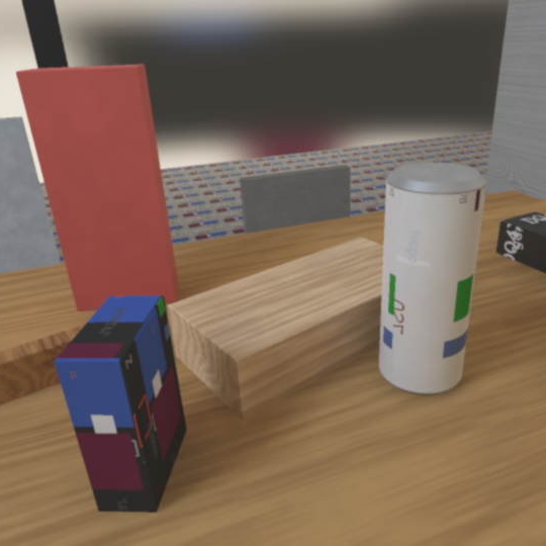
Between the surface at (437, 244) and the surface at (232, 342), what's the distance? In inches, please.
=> 5 inches.
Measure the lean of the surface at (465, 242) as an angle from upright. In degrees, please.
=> 0 deg.
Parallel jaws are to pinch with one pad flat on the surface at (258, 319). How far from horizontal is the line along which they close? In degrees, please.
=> 90 deg.
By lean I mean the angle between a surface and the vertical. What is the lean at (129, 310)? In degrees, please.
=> 90 deg.
